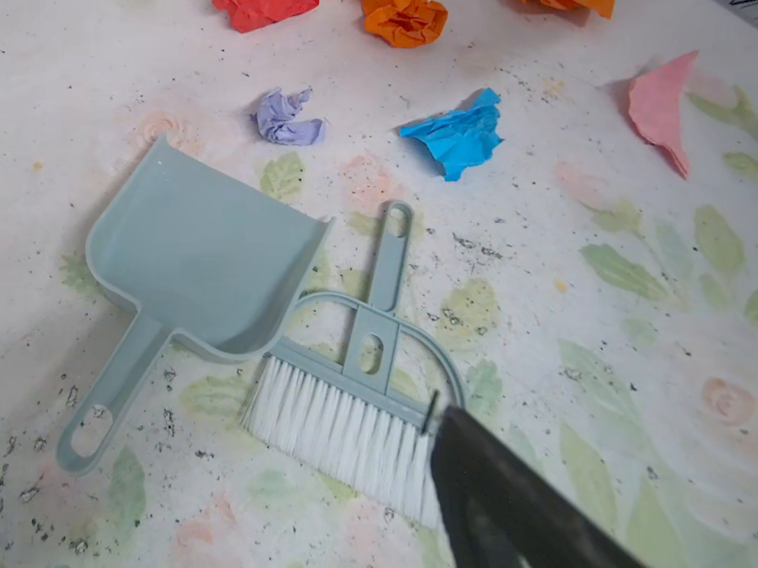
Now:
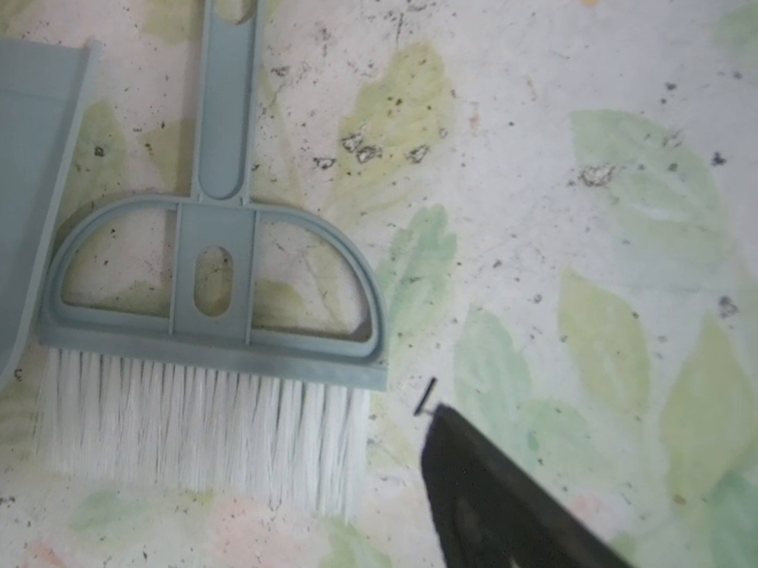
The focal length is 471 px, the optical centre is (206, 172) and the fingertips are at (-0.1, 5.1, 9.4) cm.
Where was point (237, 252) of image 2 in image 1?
[387, 344]
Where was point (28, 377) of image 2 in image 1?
[246, 374]
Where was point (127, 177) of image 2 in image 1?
[328, 286]
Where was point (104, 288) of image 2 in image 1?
[303, 340]
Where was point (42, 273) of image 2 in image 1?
[291, 307]
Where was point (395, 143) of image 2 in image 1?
[470, 321]
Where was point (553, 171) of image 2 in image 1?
[550, 364]
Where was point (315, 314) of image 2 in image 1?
[424, 397]
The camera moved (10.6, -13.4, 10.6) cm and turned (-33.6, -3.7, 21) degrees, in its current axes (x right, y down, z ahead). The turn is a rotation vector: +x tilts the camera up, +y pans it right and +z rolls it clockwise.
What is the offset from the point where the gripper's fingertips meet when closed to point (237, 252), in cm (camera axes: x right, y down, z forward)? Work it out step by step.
In image 1: (387, 344)
Lens distortion: small
With the camera's turn undone = (387, 344) rotated by (33.6, 3.7, -21) degrees = (424, -20)
Parallax in y = -20 − 252 = -272 px
Pixels from centre = -20 − 172 = -192 px
Depth = (focal length × move down − pixels from centre × move ahead) ÷ parallax = (471 × (-13.4) − (-192) × 10.6) ÷ (-272) = (-6311.4 − (-2035.2)) ÷ (-272) = -4276.2 ÷ (-272) = 15.7 cm
Right of the camera ≈ 1.0 cm
Down from the camera ≈ 2.5 cm
From the fingertips = (right, down, depth) − fingertips = (1.0, 2.5, 15.7) − (-0.1, 5.1, 9.4) = (1.1, -2.6, 6.3) cm
If I closed now, would that point be between the fingertips? no
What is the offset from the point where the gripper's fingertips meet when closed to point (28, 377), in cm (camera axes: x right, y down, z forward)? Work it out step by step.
In image 1: (246, 374)
Lens distortion: small
With the camera's turn undone = (246, 374) rotated by (33.6, 3.7, -21) degrees = (291, 60)
Parallax in y = 60 − 377 = -317 px
Pixels from centre = 60 − 172 = -112 px
Depth = (focal length × move down − pixels from centre × move ahead) ÷ parallax = (471 × (-13.4) − (-112) × 10.6) ÷ (-317) = (-6311.4 − (-1187.2)) ÷ (-317) = -5124.2 ÷ (-317) = 16.2 cm
Right of the camera ≈ -6.1 cm
Down from the camera ≈ 6.6 cm
From the fingertips = (right, down, depth) − fingertips = (-6.1, 6.6, 16.2) − (-0.1, 5.1, 9.4) = (-6.0, 1.5, 6.8) cm
If I closed now, would that point be between the fingertips? no
